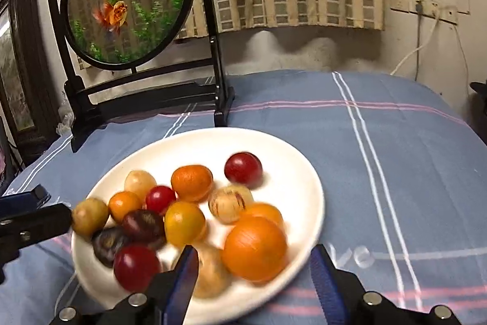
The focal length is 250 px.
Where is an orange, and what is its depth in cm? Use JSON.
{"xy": [255, 247], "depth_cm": 15.8}
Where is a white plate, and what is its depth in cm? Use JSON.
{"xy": [291, 186], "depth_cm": 24.8}
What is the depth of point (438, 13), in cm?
64.9
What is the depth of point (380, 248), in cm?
18.9
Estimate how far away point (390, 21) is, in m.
0.746
